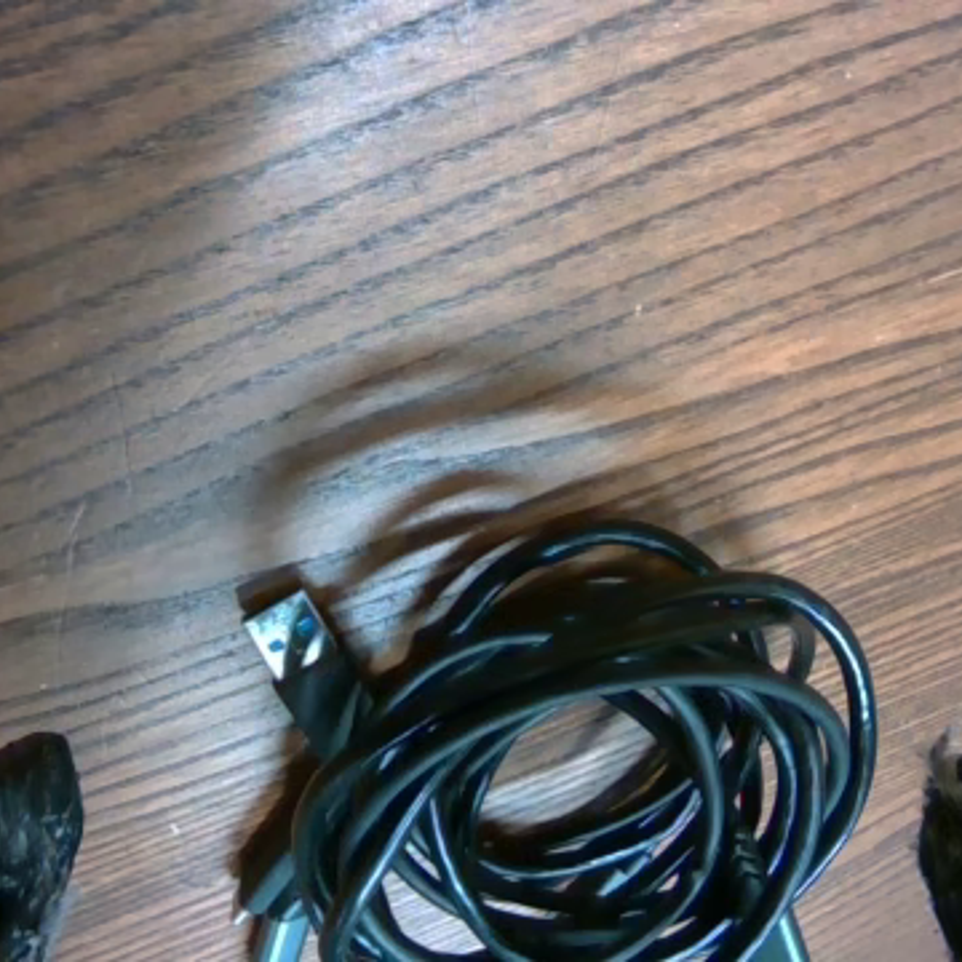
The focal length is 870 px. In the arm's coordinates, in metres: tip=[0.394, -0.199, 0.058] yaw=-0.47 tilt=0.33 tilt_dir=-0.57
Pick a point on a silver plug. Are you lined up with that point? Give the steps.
Silver plug: at (284, 634)
Going straight down, the gripper lands at: (384, 505)
Error right in the image ≈ -0.020 m
Error up in the image ≈ -0.019 m
Image right, in the arm's axes = (cos(yaw), sin(yaw)) = (cos(-0.47), sin(-0.47)) = (0.892, -0.453)
Image up, in the arm's axes = (-sin(yaw), cos(yaw)) = (0.453, 0.892)
Move = error right · image right + error up · image up = -0.020 · (0.892, -0.453) + (-0.019) · (0.453, 0.892) = (-0.026, -0.008) m
New position = tip + move = (0.394, -0.199) + (-0.026, -0.008) = (0.368, -0.207) m
Distance to move = √((-0.026)² + (-0.008)²) = 0.027 m
Lined up (within 0.02 m)? 0.027 ≥ 0.02, so no
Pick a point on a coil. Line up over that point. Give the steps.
Coil: at (589, 762)
Going straight down, the gripper lands at: (384, 505)
Error right in the image ≈ 0.044 m
Error up in the image ≈ -0.078 m
Image right, in the arm's axes = (cos(yaw), sin(yaw)) = (cos(-0.47), sin(-0.47)) = (0.892, -0.453)
Image up, in the arm's axes = (-sin(yaw), cos(yaw)) = (0.453, 0.892)
Move = error right · image right + error up · image up = 0.044 · (0.892, -0.453) + (-0.078) · (0.453, 0.892) = (0.004, -0.090) m
New position = tip + move = (0.394, -0.199) + (0.004, -0.090) = (0.398, -0.289) m
Distance to move = √(0.004² + (-0.090)²) = 0.090 m
Lined up before the move (within 0.02 m)? 0.090 ≥ 0.02, so no
